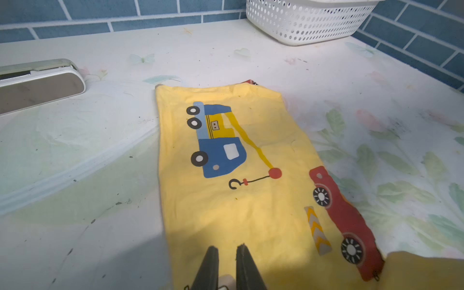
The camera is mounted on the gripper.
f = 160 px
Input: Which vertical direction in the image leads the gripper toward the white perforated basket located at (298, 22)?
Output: Up.
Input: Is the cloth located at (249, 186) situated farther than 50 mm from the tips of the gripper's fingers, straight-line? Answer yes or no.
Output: Yes.
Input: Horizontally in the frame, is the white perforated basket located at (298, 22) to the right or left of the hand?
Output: Right.
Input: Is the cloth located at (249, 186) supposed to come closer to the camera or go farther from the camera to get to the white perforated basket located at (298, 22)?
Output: Farther.
